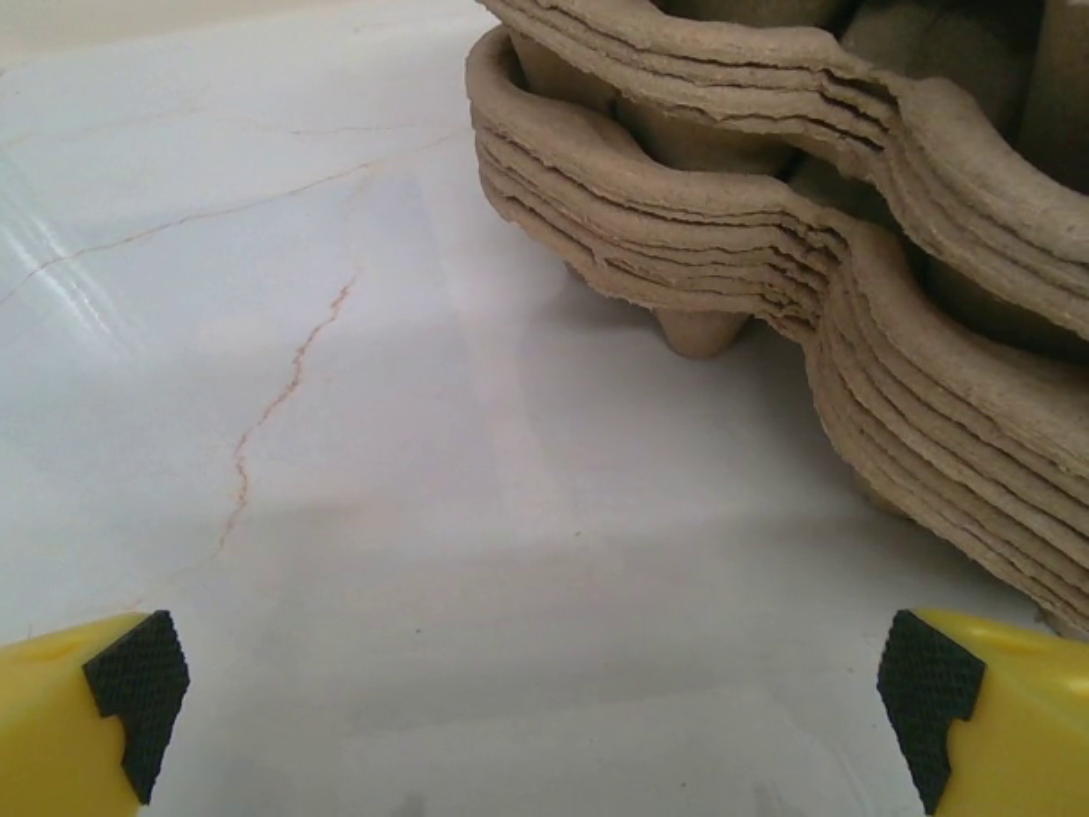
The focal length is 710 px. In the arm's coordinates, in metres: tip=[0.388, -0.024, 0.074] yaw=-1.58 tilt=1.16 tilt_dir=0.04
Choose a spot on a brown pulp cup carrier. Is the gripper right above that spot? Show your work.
Brown pulp cup carrier: pixel (643, 132)
Where the gripper would land: (557, 757)
Offset right in the image ≈ 0.026 m
Offset up in the image ≈ 0.091 m
Image right, in the arm's axes = (cos(yaw), sin(yaw)) = (cos(-1.58), sin(-1.58)) = (-0.009, -1.000)
Image up, in the arm's axes = (-sin(yaw), cos(yaw)) = (1.000, -0.009)
Move = offset right × image right + offset up × image up = 0.026 × (-0.009, -1.000) + 0.091 × (1.000, -0.009) = (0.091, -0.027) m
Goal = tip + move = (0.388, -0.024) + (0.091, -0.027) = (0.479, -0.051) m
Distance to move = √(0.091² + (-0.027)²) = 0.095 m
Lined up (within 0.02 m)? 0.095 ≥ 0.02, so no
